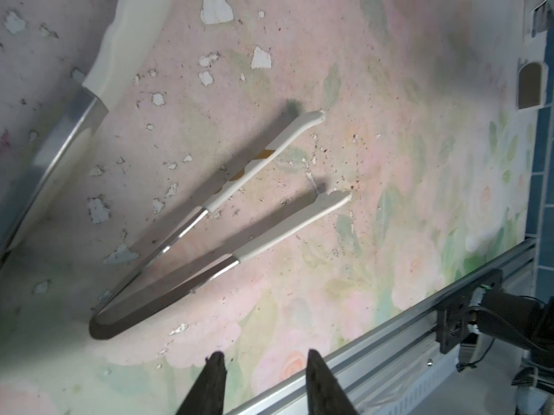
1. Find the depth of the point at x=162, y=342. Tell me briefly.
The point at x=162, y=342 appears at a camera distance of 13.3cm.
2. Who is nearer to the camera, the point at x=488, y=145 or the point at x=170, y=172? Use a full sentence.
When the point at x=488, y=145 and the point at x=170, y=172 are compared by distance to the camera, the closer is the point at x=170, y=172.
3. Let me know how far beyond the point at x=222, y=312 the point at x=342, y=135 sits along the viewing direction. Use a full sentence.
The range offset of the point at x=342, y=135 beyond the point at x=222, y=312 is 4.9cm.
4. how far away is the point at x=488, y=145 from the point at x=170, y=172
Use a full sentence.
As the crow flies, the point at x=170, y=172 to the point at x=488, y=145 is 44.6cm.
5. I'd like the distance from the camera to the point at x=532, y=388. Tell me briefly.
The depth of the point at x=532, y=388 is 51.7cm.
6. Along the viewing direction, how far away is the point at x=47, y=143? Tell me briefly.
The camera depth at the point at x=47, y=143 is 9.5cm.
